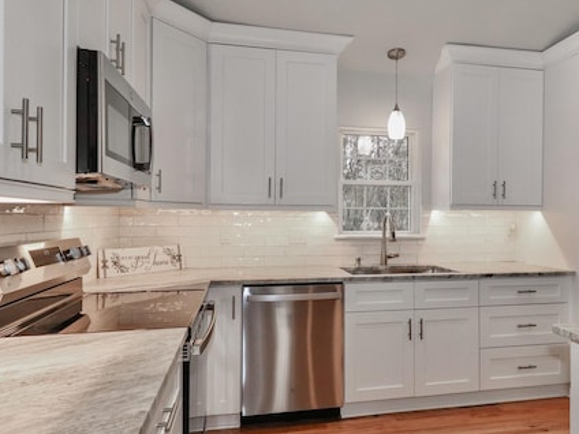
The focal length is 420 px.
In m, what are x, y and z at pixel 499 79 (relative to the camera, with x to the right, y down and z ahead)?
(1.59, -1.04, 3.07)

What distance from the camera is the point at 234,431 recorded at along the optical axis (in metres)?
2.61

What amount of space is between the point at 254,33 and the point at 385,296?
6.42 feet

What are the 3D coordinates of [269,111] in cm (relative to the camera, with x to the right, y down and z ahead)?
(-12, -72, 290)

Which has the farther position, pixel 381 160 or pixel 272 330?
pixel 381 160

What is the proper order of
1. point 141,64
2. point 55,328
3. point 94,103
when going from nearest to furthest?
point 94,103
point 55,328
point 141,64

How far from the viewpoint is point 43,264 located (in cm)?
178

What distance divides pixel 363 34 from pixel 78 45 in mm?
2086

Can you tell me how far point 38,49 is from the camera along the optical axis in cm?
111

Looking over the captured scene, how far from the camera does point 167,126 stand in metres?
2.54

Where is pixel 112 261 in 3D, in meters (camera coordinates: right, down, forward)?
(-1.08, 0.28, 2.74)

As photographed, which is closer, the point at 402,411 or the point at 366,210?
the point at 402,411

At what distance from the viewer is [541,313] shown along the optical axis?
9.26ft

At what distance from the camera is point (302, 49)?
294cm

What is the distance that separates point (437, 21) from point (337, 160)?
1.17 m

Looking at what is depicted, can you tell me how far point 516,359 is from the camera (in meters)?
2.82

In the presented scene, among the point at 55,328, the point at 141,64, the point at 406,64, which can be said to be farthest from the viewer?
the point at 406,64

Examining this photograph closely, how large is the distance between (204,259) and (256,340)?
2.75ft

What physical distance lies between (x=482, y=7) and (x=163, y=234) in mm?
2671

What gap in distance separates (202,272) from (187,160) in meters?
0.78

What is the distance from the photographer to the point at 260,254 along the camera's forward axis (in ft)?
10.7

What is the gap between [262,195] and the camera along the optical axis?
290 cm

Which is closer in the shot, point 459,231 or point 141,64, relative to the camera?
point 141,64
